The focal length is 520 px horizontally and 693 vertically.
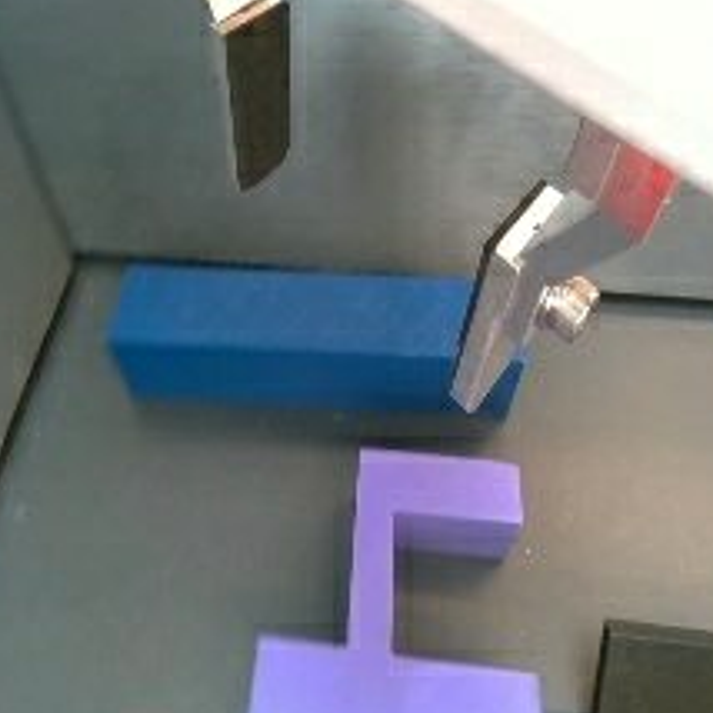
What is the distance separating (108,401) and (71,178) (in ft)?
0.372

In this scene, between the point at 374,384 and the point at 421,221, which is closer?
the point at 374,384

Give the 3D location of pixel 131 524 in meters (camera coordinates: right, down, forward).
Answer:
(-0.107, 0.060, 0.241)

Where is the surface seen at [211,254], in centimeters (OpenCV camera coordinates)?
(-8.6, -4.5, 30.6)

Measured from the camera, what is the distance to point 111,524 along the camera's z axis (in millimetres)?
241

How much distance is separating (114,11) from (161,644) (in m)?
0.262

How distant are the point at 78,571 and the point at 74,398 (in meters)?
0.075

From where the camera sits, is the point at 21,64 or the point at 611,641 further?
the point at 21,64

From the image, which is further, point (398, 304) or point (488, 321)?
point (398, 304)

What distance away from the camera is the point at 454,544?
231 mm

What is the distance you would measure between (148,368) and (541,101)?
0.232 m

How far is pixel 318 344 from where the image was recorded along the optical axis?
24.4 centimetres

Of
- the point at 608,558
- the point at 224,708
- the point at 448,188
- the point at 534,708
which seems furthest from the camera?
the point at 448,188

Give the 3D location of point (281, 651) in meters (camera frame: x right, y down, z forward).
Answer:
(-0.028, 0.081, 0.190)

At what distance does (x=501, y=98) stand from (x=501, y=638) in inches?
8.08

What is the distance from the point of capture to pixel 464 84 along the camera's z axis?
0.944 feet

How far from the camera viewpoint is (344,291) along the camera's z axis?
25.9 cm

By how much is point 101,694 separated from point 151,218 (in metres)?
0.195

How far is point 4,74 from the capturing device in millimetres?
301

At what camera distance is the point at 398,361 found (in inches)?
9.66

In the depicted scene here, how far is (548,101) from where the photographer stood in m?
0.286

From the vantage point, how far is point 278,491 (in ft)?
0.823

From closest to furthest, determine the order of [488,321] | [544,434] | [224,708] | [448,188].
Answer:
[488,321] → [224,708] → [544,434] → [448,188]
